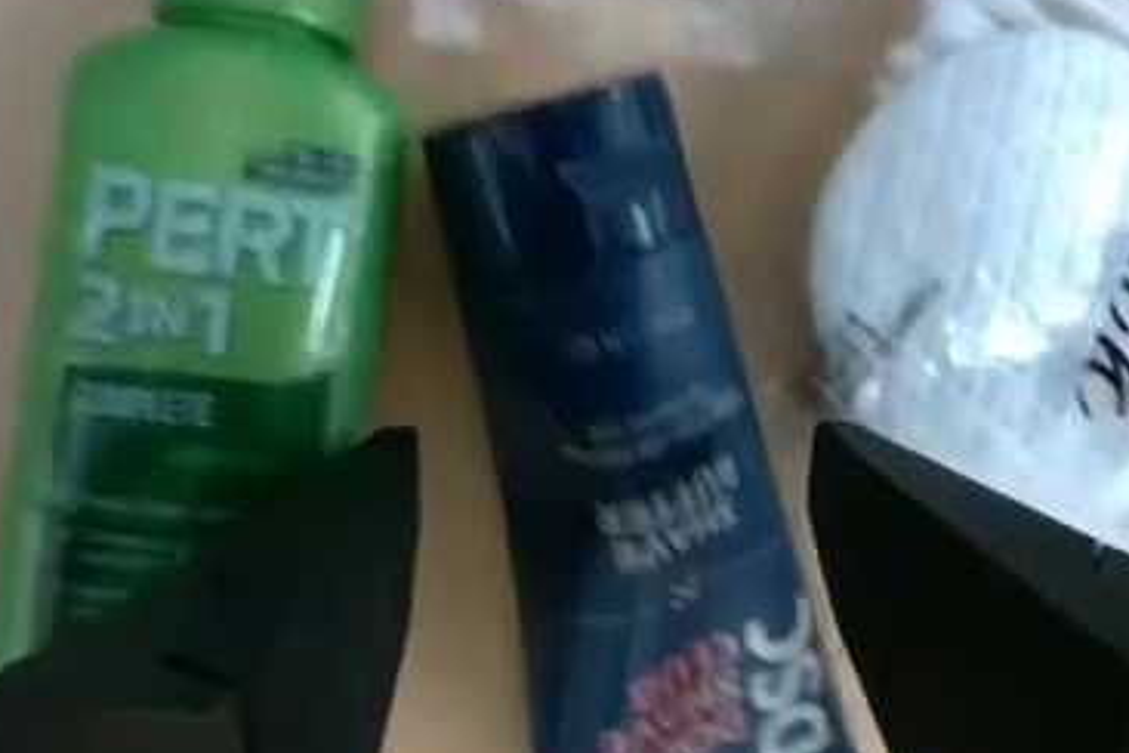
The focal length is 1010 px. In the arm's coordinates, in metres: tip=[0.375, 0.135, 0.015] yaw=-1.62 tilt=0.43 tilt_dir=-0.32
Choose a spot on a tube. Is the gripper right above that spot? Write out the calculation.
Tube: at (636, 455)
Spot straight below the gripper: (639, 481)
Offset right in the picture ~ 0.000 m
Offset up in the picture ~ 0.003 m
Picture right, in the arm's axes = (cos(yaw), sin(yaw)) = (cos(-1.62), sin(-1.62)) = (-0.049, -0.999)
Picture up, in the arm's axes = (-sin(yaw), cos(yaw)) = (0.999, -0.049)
Move = offset right * picture right + offset up * picture up = 0.000 * (-0.049, -0.999) + 0.003 * (0.999, -0.049) = (0.003, 0.000) m
New position = tip + move = (0.375, 0.135) + (0.003, 0.000) = (0.378, 0.135) m
Length of the move = sqrt(0.003**2 + 0.000**2) = 0.003 m
Lined up (within 0.02 m)? 0.003 < 0.02, so yes
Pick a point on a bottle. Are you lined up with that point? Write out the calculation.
Bottle: at (192, 251)
Spot straight below the gripper: (639, 481)
Offset right in the picture ~ -0.045 m
Offset up in the picture ~ 0.024 m
Picture right, in the arm's axes = (cos(yaw), sin(yaw)) = (cos(-1.62), sin(-1.62)) = (-0.049, -0.999)
Picture up, in the arm's axes = (-sin(yaw), cos(yaw)) = (0.999, -0.049)
Move = offset right * picture right + offset up * picture up = -0.045 * (-0.049, -0.999) + 0.024 * (0.999, -0.049) = (0.026, 0.044) m
New position = tip + move = (0.375, 0.135) + (0.026, 0.044) = (0.401, 0.179) m
Length of the move = sqrt(0.026**2 + 0.044**2) = 0.051 m
Lined up (within 0.02 m)? 0.051 >= 0.02, so no
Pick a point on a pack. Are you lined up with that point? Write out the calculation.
Pack: at (1075, 288)
Spot straight below the gripper: (639, 481)
Offset right in the picture ~ 0.053 m
Offset up in the picture ~ 0.023 m
Picture right, in the arm's axes = (cos(yaw), sin(yaw)) = (cos(-1.62), sin(-1.62)) = (-0.049, -0.999)
Picture up, in the arm's axes = (-sin(yaw), cos(yaw)) = (0.999, -0.049)
Move = offset right * picture right + offset up * picture up = 0.053 * (-0.049, -0.999) + 0.023 * (0.999, -0.049) = (0.020, -0.054) m
New position = tip + move = (0.375, 0.135) + (0.020, -0.054) = (0.395, 0.081) m
Length of the move = sqrt(0.020**2 + (-0.054)**2) = 0.058 m
Lined up (within 0.02 m)? 0.058 >= 0.02, so no
